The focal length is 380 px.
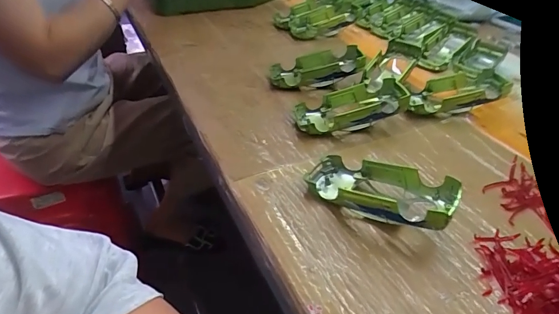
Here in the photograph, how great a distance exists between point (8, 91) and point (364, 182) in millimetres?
647

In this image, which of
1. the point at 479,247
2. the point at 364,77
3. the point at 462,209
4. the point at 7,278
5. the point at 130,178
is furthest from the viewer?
the point at 130,178

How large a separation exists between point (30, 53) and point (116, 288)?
55.8 centimetres

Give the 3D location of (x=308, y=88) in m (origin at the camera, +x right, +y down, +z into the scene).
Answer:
(0.040, -0.096, 0.524)

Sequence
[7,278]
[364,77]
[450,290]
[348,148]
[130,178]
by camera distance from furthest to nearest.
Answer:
[130,178] > [364,77] > [348,148] > [450,290] > [7,278]

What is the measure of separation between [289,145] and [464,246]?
20.2cm

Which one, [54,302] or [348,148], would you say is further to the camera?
[348,148]

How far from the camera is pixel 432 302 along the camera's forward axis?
0.910 ft

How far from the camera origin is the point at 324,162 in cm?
38.0

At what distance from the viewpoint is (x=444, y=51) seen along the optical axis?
2.136 ft

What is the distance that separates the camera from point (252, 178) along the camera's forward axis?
1.219ft

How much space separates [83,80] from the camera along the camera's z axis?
745mm

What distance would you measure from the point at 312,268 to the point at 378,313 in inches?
2.25

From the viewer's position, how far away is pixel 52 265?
0.216 meters

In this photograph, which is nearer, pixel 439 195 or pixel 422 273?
pixel 422 273

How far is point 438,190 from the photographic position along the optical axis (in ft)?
1.090

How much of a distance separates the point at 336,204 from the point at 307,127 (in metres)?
0.114

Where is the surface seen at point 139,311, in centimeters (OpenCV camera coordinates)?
(-8.8, 9.7, 23.7)

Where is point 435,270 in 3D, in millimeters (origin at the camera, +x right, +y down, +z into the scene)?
(124, 90, 299)

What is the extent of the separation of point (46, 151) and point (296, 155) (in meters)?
0.555

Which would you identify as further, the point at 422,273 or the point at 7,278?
the point at 422,273

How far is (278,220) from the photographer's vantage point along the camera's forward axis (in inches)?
12.94

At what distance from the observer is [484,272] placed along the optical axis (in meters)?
0.299
